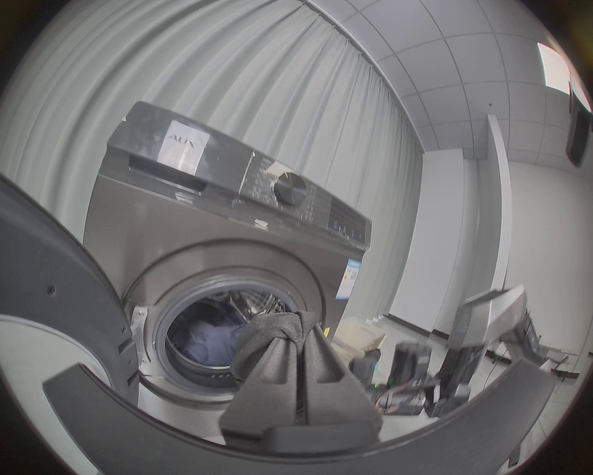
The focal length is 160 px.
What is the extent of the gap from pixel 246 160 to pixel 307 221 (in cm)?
15.3

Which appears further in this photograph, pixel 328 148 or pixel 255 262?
pixel 328 148

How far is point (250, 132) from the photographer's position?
28.10 inches

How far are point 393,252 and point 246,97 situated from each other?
2081mm

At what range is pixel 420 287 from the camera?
1934mm

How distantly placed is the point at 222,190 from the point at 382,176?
5.461ft

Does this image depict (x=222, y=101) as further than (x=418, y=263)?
No

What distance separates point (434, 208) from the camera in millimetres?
2081

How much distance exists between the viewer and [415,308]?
1898mm

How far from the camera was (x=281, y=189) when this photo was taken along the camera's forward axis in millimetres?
259

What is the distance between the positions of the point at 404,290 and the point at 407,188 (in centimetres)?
150.5

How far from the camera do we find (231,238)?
0.244m

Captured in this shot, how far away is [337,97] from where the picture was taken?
3.300 ft

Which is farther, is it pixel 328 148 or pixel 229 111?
pixel 328 148

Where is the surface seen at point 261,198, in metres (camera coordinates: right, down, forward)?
(-0.057, -0.061, 0.250)

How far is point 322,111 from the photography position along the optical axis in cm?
93.9

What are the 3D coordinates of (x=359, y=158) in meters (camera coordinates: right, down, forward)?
(0.515, -0.643, 1.193)
